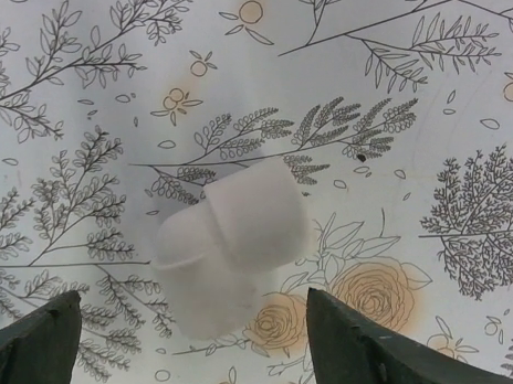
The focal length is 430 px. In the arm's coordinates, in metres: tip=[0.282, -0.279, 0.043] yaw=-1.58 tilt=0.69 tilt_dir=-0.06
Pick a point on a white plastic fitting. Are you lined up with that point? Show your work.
White plastic fitting: at (220, 247)
Where the gripper would land, going straight down: (192, 295)
Gap right in the picture ~ 0.010 m
Gap up in the picture ~ 0.018 m
Picture right, in the arm's axes = (cos(yaw), sin(yaw)) = (cos(-1.58), sin(-1.58)) = (-0.009, -1.000)
Picture up, in the arm's axes = (-sin(yaw), cos(yaw)) = (1.000, -0.009)
Move = gap right * picture right + gap up * picture up = 0.010 * (-0.009, -1.000) + 0.018 * (1.000, -0.009) = (0.018, -0.010) m
Target = tip + move = (0.282, -0.279) + (0.018, -0.010) = (0.300, -0.289) m
Length of the move = sqrt(0.018**2 + (-0.010)**2) = 0.021 m
Lined up (within 0.02 m)? 0.021 >= 0.02, so no
